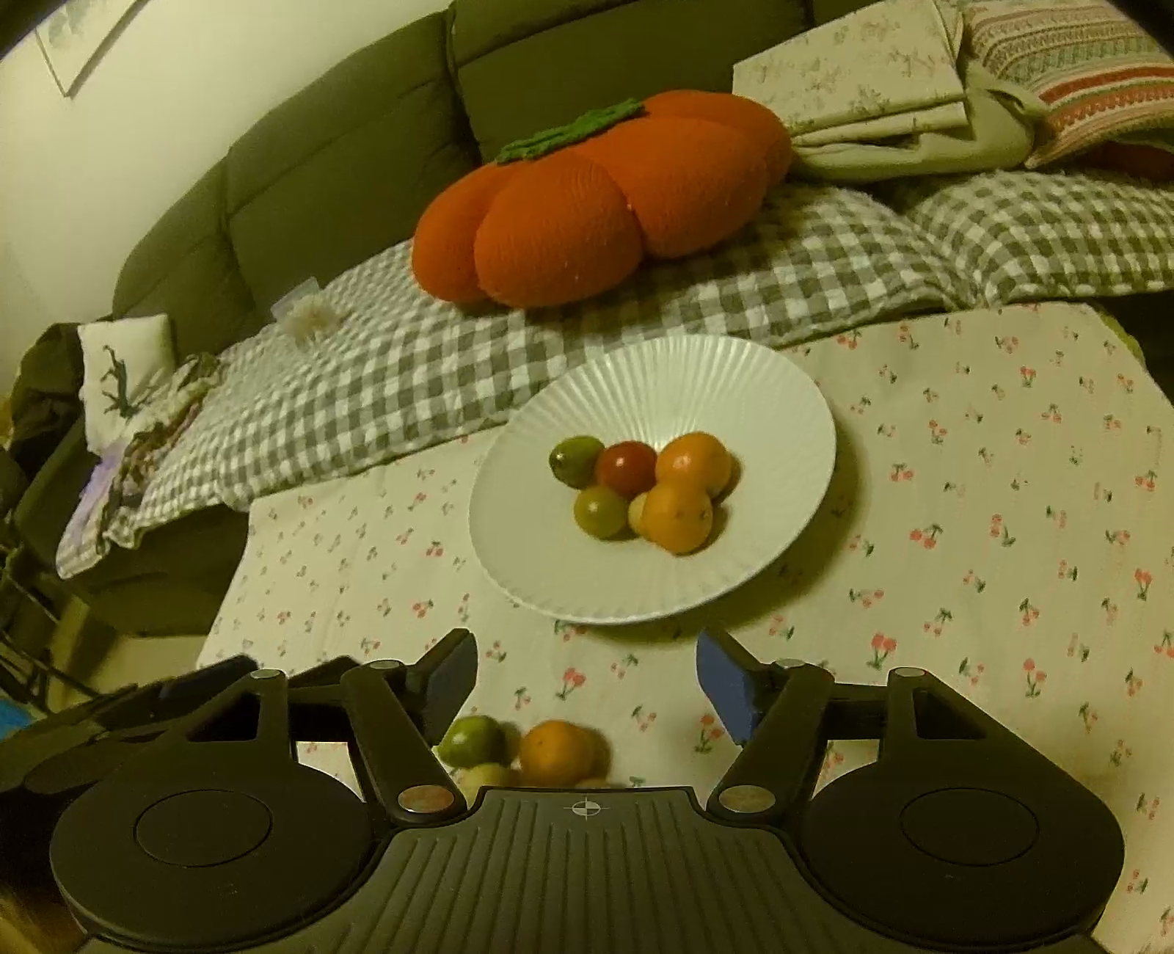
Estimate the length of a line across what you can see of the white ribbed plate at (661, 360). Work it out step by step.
Actual span ≈ 20.7 cm
Edge pixels: (473, 548), (830, 412)
Span in pixels = √((830 − 473)² + (548 − 412)²) = 382 px
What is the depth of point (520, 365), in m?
0.414
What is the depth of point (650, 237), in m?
0.352
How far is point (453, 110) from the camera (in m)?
0.721
